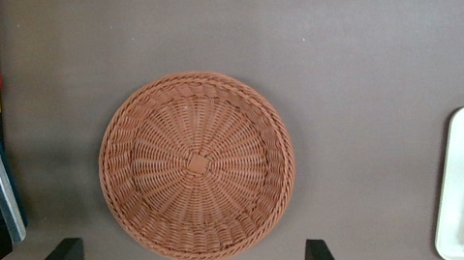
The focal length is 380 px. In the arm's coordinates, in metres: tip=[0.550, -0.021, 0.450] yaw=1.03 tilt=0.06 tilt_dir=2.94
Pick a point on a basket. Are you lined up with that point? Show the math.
Basket: at (198, 168)
Going straight down, the gripper lands at: (221, 128)
Gap right in the image ≈ -0.038 m
Gap up in the image ≈ -0.065 m
Image right, in the arm's axes = (cos(yaw), sin(yaw)) = (cos(1.03), sin(1.03)) = (0.515, 0.857)
Image up, in the arm's axes = (-sin(yaw), cos(yaw)) = (-0.857, 0.515)
Move = gap right × image right + gap up × image up = -0.038 × (0.515, 0.857) + (-0.065) × (-0.857, 0.515) = (0.036, -0.066) m
Goal = tip + move = (0.550, -0.021) + (0.036, -0.066) = (0.586, -0.087) m
Distance to move = √(0.036² + (-0.066)²) = 0.075 m
Lined up (within 0.02 m)? 0.075 ≥ 0.02, so no
